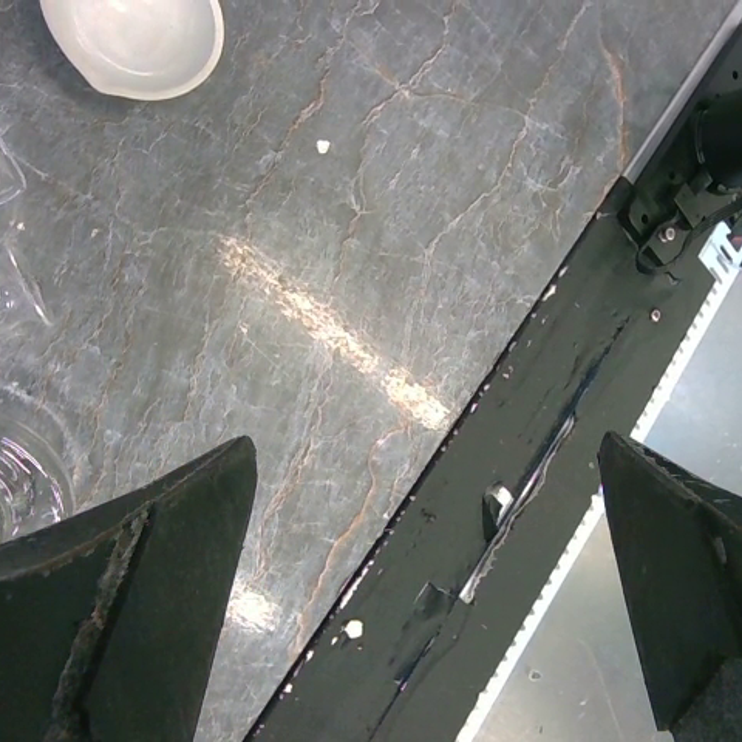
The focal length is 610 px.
Tool tip moves 0.4m along its heading. Still short of the small white dish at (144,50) afterwards?
(A) No
(B) Yes
(A) No

Is the robot's tool lined up with the small white dish, allowing 0.05m of error?
(A) No
(B) Yes
(A) No

